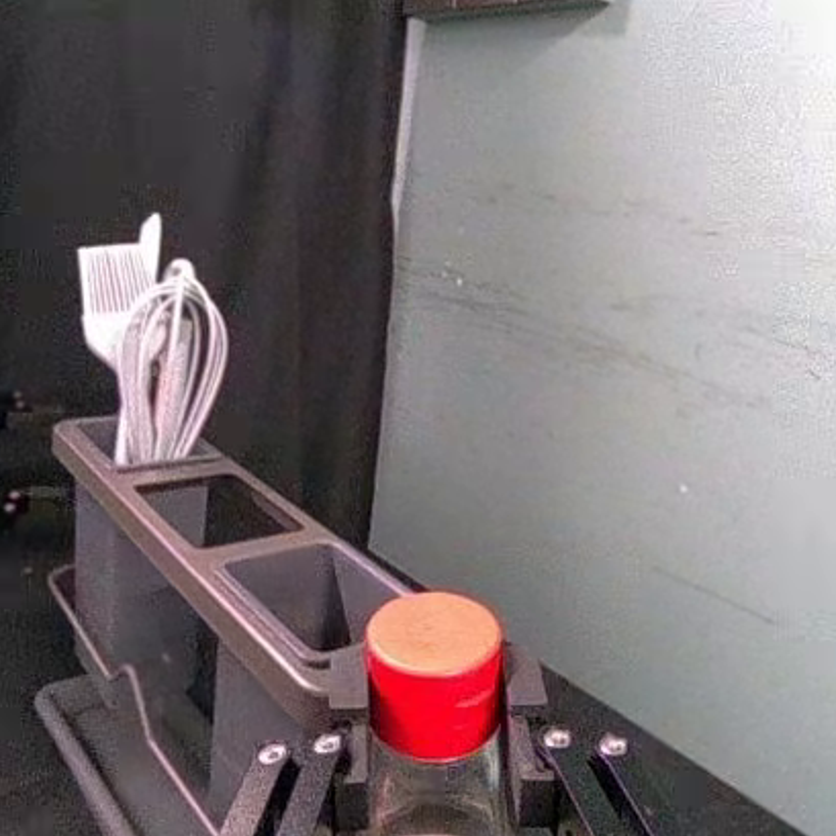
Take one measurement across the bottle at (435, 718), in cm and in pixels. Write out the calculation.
Physical span ≈ 2.3 cm
Endpoints: (373, 722), (500, 715)
Span in pixels = √((500 - 373)² + (722 - 715)²) = 127 px
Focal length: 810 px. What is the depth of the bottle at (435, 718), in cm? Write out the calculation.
Distance from the camera = focal length × physical span / span in pixels = 810 × 2.3 / 127 = 14.7 cm
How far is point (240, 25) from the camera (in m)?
0.893
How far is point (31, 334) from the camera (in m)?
0.900
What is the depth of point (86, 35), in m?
0.829
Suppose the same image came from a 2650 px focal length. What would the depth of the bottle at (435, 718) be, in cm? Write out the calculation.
Distance from the camera = focal length × physical span / span in pixels = 2650 × 2.3 / 127 = 48.0 cm
